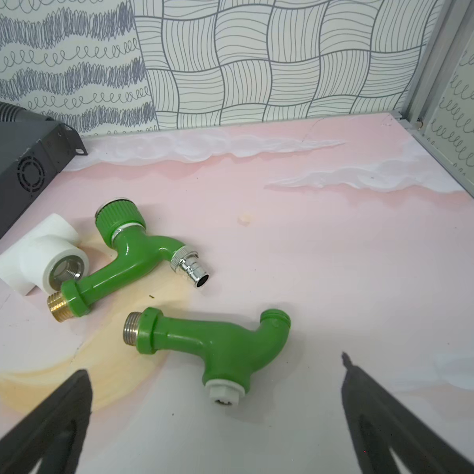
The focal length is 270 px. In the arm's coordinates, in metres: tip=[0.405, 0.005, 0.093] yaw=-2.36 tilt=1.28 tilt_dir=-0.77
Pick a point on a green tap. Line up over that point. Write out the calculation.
Green tap: pixel (235, 349)
Where the gripper would land: (225, 437)
Gap right in the picture ≈ 0.008 m
Gap up in the picture ≈ 0.036 m
Picture right, in the arm's axes = (cos(yaw), sin(yaw)) = (cos(-2.36), sin(-2.36)) = (-0.710, -0.704)
Picture up, in the arm's axes = (-sin(yaw), cos(yaw)) = (0.704, -0.710)
Move = gap right × picture right + gap up × picture up = 0.008 × (-0.710, -0.704) + 0.036 × (0.704, -0.710) = (0.020, -0.031) m
Target = tip + move = (0.405, 0.005) + (0.020, -0.031) = (0.425, -0.026) m
Distance to move = √(0.020² + (-0.031)²) = 0.037 m
Lined up already (within 0.02 m)? 0.037 ≥ 0.02, so no
